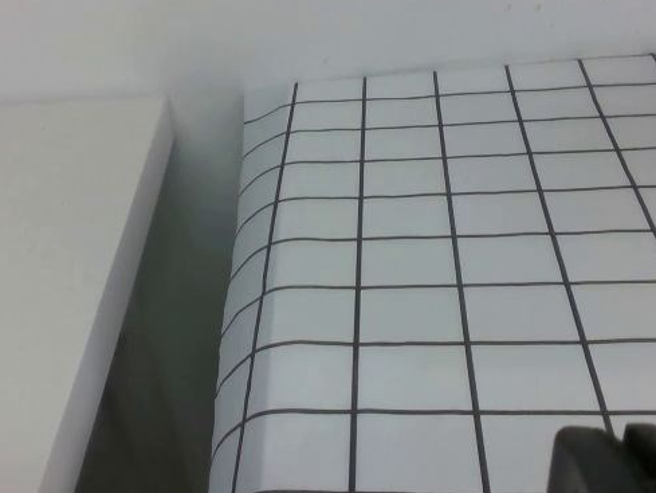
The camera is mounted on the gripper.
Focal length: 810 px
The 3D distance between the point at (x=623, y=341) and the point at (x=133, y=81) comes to 38.0 centimetres.
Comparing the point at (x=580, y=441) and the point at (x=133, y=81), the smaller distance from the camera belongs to the point at (x=580, y=441).
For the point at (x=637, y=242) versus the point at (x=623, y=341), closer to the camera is the point at (x=623, y=341).
